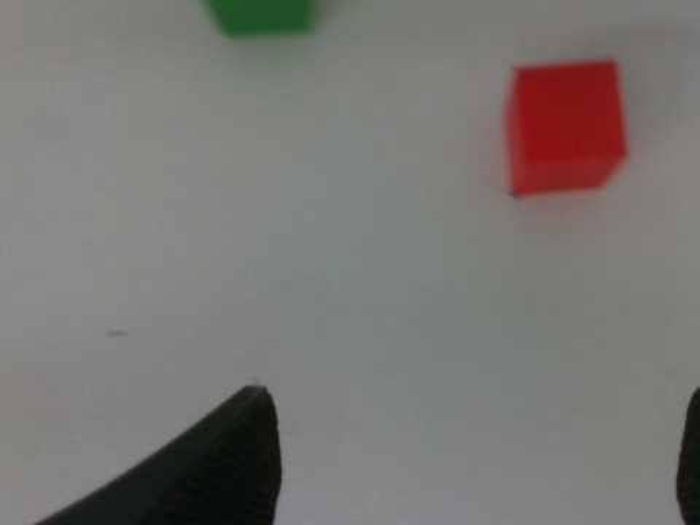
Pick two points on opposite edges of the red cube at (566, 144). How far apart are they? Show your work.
Real size ≈ 6.3 cm
Edge pixels: (560, 64), (570, 189)
Size in the image = √((570 − 560)² + (189 − 64)²) = 125 px
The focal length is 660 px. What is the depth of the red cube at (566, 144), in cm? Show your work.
Distance from the camera = focal length × real size ÷ size in the image = 660 × 6.3 ÷ 125 = 33.3 cm
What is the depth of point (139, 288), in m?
0.34
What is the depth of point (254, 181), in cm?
35.3
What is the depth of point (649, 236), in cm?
35.3
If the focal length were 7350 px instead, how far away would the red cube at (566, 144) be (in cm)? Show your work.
Distance from the camera = focal length × real size ÷ size in the image = 7350 × 6.3 ÷ 125 = 370.4 cm
